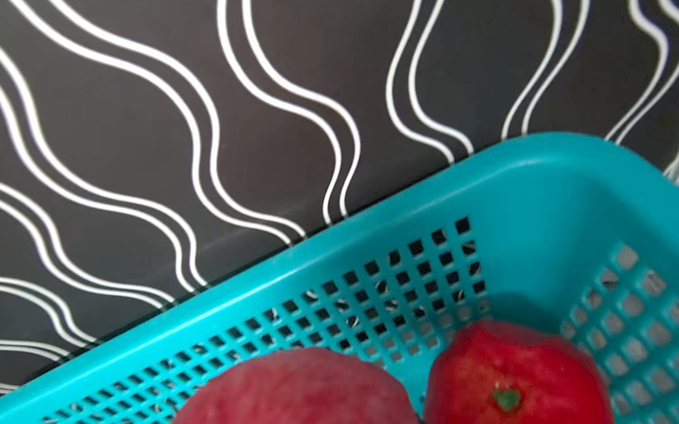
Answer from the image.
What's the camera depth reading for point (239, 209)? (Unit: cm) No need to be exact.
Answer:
~15 cm
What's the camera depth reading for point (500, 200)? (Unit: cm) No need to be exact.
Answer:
~15 cm
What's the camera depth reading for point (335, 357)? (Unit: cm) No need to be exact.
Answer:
~8 cm
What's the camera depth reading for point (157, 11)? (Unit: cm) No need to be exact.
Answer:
~10 cm
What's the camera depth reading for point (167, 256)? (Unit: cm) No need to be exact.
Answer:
~16 cm
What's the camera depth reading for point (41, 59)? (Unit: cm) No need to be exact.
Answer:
~10 cm
